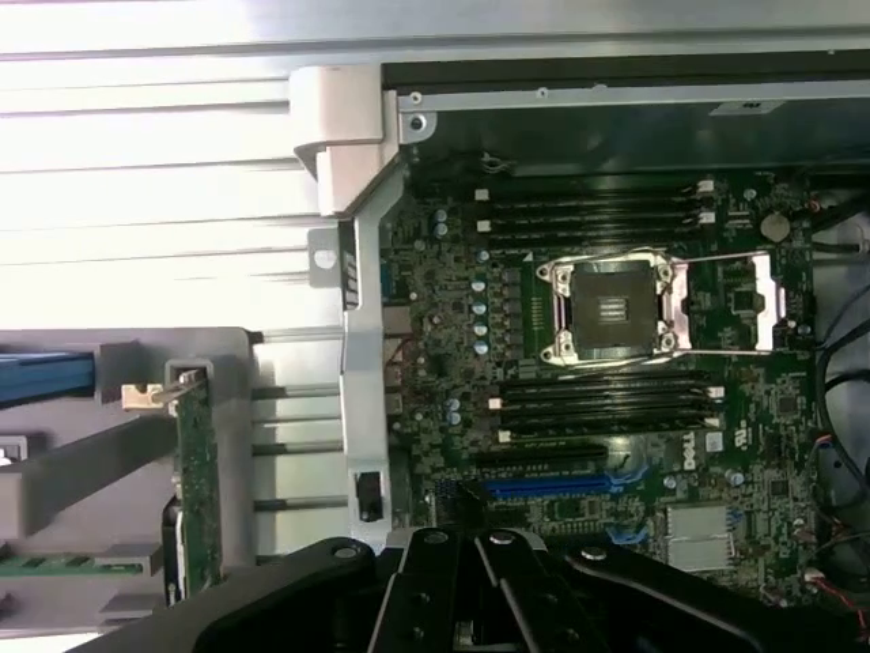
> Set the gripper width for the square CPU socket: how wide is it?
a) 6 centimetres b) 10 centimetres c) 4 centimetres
a) 6 centimetres
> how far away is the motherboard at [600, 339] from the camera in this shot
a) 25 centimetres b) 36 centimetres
b) 36 centimetres
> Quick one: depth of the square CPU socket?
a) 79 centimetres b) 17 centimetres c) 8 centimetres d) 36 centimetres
d) 36 centimetres
